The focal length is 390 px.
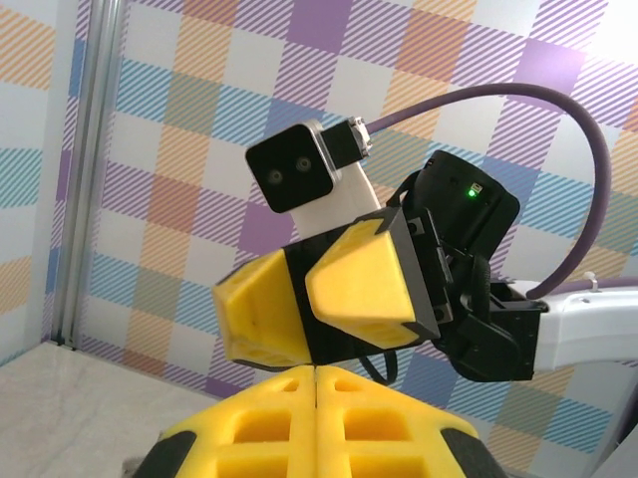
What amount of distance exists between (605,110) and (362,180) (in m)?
0.569

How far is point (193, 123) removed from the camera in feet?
2.172

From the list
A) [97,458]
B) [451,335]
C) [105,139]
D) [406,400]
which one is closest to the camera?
[406,400]

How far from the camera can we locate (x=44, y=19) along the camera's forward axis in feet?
1.771

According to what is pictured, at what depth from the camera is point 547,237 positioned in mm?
625

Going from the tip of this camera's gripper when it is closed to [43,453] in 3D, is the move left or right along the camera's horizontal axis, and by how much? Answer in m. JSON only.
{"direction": "left", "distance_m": 0.344}

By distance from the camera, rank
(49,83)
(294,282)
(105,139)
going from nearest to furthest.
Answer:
(294,282) → (49,83) → (105,139)

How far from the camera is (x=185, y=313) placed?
2.418 ft

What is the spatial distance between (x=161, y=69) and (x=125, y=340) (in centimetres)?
51.0

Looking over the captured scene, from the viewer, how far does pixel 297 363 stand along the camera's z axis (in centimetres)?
18.7

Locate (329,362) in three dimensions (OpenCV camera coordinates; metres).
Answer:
(0.008, 0.064, 0.205)

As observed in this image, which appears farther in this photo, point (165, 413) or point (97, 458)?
point (165, 413)

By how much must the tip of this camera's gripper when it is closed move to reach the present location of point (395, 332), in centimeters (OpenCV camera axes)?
(3.0, -0.1, 5.3)

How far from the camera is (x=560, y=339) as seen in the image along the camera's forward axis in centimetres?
27.5

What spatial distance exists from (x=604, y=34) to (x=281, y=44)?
47.2 centimetres

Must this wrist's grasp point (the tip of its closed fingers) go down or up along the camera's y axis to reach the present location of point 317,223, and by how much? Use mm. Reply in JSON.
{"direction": "up", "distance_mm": 45}

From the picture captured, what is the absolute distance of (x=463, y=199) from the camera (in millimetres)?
254

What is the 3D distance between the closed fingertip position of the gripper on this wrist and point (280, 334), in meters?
0.086

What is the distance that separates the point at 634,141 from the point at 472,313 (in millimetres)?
531

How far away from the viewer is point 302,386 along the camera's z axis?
0.079m

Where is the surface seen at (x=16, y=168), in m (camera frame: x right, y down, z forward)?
(-0.433, -0.104, 0.565)

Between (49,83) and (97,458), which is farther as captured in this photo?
(49,83)

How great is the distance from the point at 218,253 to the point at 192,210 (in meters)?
0.089

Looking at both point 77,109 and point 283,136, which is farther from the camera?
point 77,109

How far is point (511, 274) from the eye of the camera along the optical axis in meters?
0.644

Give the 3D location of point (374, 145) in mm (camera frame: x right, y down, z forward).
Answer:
(98, -152, 631)

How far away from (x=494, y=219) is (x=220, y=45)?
54.7cm
